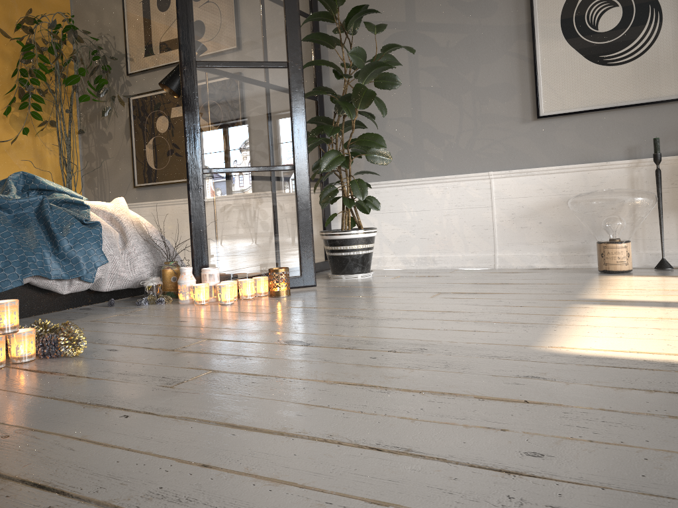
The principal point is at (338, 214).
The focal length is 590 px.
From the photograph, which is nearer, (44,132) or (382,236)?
(382,236)

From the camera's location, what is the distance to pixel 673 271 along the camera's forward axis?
118 inches

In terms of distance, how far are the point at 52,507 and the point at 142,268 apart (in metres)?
2.32

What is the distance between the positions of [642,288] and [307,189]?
65.6 inches

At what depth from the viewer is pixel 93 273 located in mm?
2871

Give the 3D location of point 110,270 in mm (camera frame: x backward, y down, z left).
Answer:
(-2981, 286, 1164)

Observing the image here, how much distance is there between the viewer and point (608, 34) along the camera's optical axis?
3270mm

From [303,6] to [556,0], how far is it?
1.66 meters

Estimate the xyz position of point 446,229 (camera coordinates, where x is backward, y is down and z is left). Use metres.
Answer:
(-3.79, 0.10, -0.70)

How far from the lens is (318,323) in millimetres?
2164

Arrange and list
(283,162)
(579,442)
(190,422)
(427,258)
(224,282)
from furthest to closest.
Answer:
(427,258) > (283,162) > (224,282) > (190,422) > (579,442)

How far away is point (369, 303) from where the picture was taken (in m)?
2.55

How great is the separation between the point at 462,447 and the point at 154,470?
0.51 metres

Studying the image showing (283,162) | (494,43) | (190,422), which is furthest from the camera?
(494,43)

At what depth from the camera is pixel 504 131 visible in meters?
3.59

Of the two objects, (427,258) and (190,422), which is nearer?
(190,422)

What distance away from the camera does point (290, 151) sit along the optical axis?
3147mm

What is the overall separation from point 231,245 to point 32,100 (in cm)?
270

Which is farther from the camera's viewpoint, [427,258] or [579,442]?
[427,258]

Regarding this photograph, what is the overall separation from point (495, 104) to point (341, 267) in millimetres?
1381

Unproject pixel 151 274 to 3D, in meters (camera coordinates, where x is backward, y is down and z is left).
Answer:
(-3.15, 0.32, 1.01)

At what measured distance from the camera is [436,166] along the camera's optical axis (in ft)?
12.5

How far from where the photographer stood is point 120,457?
102cm
